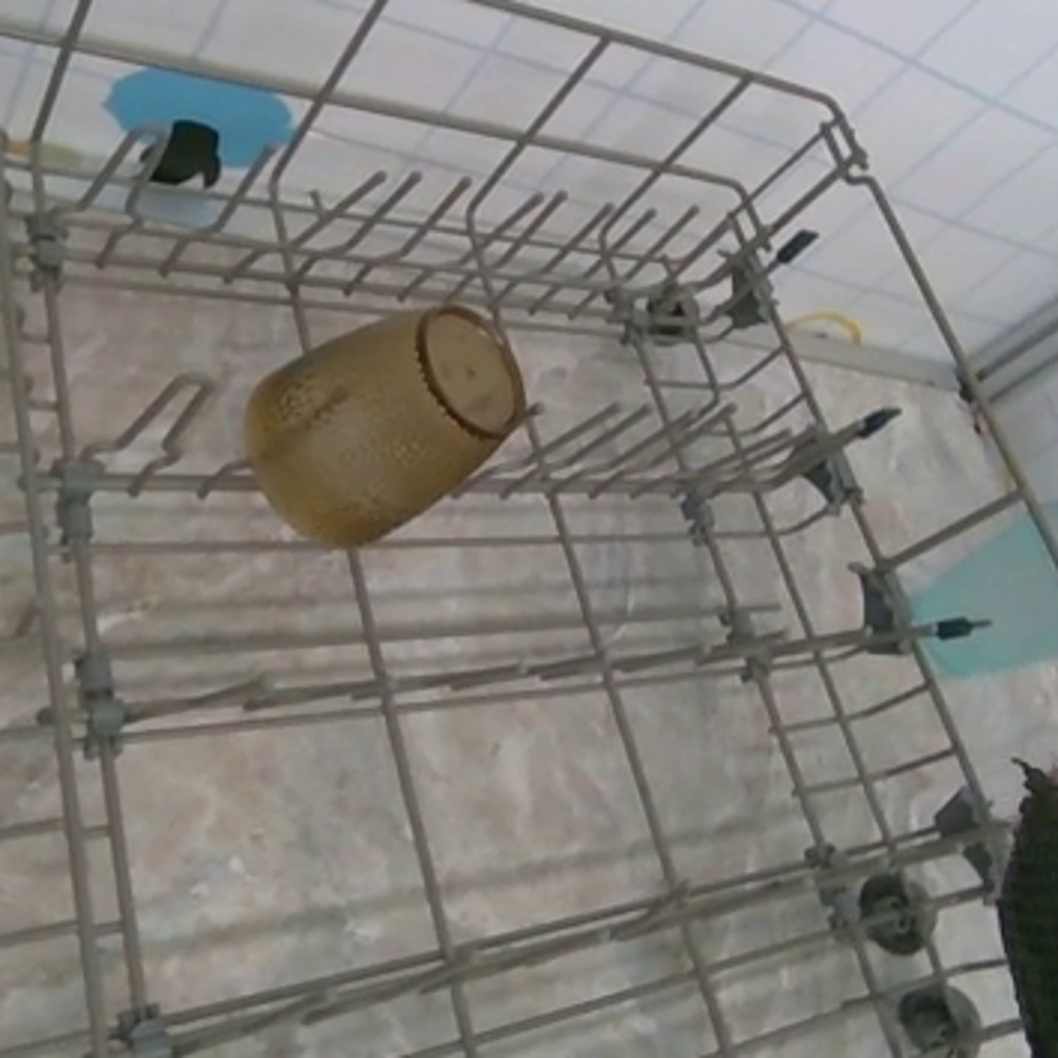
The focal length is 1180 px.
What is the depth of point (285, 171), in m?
0.601
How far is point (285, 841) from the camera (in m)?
0.428
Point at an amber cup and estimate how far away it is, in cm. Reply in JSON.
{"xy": [381, 425], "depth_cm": 37.0}
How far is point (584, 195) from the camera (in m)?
0.657
